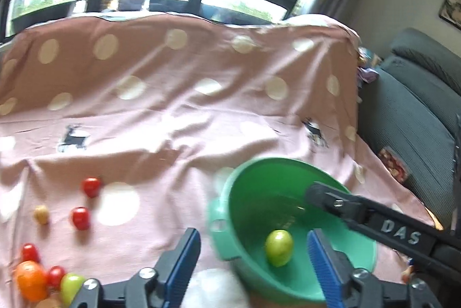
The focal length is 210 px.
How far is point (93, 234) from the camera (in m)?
0.193
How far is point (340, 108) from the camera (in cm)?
61.5
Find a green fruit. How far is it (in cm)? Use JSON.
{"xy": [279, 243], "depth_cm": 24.3}
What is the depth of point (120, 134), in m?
0.315
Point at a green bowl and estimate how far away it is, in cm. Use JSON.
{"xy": [260, 200], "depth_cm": 30.9}
